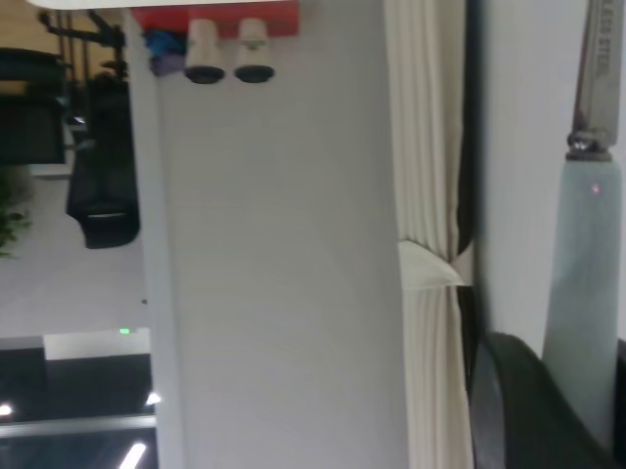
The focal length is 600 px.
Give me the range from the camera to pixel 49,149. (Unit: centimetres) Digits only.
303.8

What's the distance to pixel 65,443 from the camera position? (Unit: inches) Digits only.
158.7

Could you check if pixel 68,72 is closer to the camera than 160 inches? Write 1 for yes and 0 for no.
1

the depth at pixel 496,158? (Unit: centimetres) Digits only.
112.5

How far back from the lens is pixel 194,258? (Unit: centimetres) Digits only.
151.1

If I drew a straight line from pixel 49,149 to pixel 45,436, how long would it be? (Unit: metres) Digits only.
2.102

